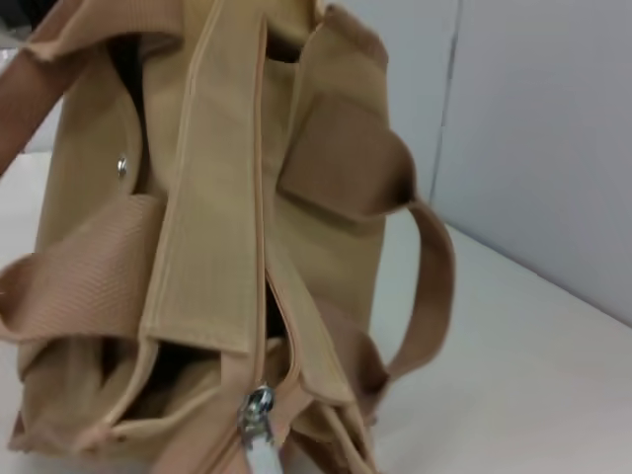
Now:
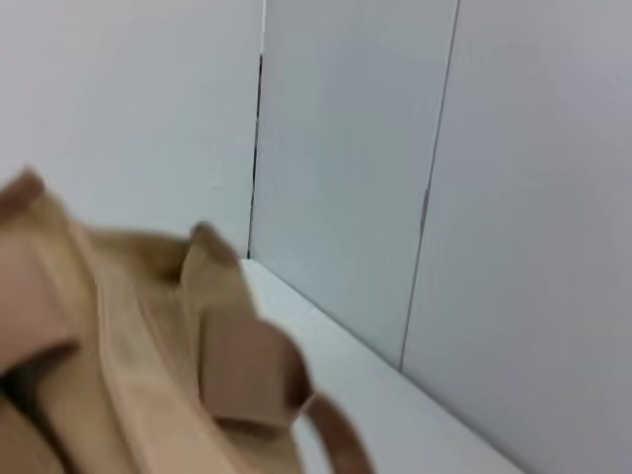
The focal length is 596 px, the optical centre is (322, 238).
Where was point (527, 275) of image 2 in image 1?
[550, 108]
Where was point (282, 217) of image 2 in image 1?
hidden
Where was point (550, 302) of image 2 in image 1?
[571, 130]
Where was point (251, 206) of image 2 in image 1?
hidden
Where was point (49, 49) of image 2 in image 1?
out of view
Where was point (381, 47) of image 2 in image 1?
out of view
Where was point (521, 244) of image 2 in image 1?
[546, 79]
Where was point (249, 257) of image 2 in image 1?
hidden
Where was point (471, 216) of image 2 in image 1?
[498, 60]
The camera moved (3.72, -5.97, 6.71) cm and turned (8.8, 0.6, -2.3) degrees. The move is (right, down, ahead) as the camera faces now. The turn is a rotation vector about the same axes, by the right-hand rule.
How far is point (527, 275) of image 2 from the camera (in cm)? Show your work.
Same point in image 1: (550, 108)
Lens distortion: small
Without the rotation = (550, 108) rotated by (-8.8, -0.6, 2.3) degrees = (541, 211)
Disparity in y = 211 - 275 = -64 px
Pixels from centre = 211 - 238 = -27 px
Depth = (focal length × move down - pixels from centre × move ahead) / disparity = (596 × (-5.97) - (-27) × 6.71) / (-64) = (-3558.12 - (-181.17)) / (-64) = -3376.95 / (-64) = 52.8 cm
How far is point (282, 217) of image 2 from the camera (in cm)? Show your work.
Same point in image 1: hidden, so can't triangulate
Depth by eye ≈ 90.2 cm
